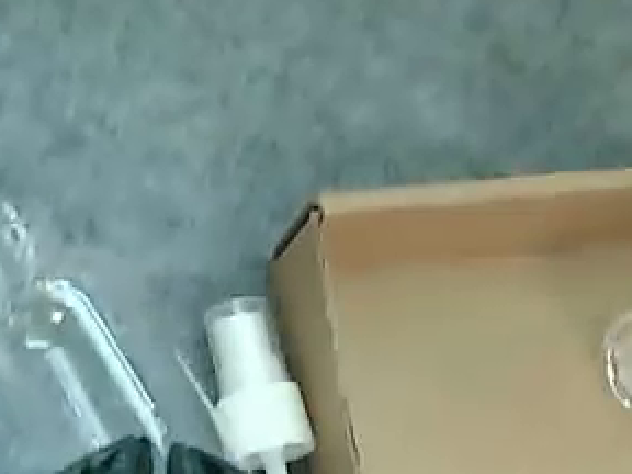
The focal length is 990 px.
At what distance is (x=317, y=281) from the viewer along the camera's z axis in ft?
0.799

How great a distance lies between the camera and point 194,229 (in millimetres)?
278

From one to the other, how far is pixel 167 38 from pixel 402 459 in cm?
14.2

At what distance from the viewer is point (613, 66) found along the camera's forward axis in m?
0.346

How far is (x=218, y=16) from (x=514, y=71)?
9.9 cm

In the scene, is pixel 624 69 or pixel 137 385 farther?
pixel 624 69

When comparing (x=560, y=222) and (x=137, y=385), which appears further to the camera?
(x=560, y=222)

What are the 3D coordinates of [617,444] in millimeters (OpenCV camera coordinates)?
(86, 60, 290)

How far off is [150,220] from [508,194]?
0.318 feet

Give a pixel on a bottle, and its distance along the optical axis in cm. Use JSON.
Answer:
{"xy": [80, 354], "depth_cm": 25.5}

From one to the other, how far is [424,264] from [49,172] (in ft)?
0.364

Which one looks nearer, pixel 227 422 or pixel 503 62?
pixel 227 422

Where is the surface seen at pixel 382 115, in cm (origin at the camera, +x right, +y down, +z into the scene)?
(2.1, -3.8, 31.2)

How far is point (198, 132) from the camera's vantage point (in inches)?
11.43

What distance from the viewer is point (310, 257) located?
0.809ft

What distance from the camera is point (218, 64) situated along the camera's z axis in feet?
0.989

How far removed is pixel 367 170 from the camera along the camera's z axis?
0.992 feet

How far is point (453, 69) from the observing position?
1.071 ft
